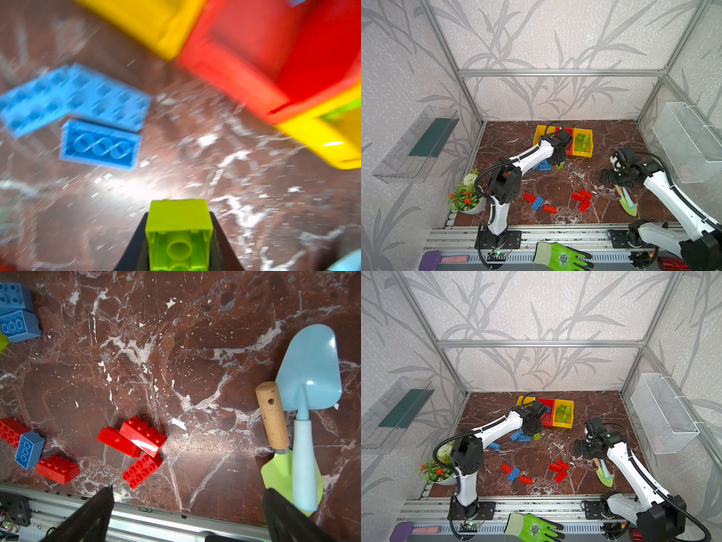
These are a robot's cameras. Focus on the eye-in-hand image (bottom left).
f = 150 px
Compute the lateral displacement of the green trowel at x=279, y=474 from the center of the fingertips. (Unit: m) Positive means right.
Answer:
+0.131
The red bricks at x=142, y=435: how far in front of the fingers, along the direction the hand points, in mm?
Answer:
117
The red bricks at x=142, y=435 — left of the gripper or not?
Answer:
yes
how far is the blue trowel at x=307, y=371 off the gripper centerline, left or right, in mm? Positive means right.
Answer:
+143
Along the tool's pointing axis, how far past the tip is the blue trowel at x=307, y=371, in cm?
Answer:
11.1
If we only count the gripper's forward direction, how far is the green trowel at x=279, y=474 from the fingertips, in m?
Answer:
0.085
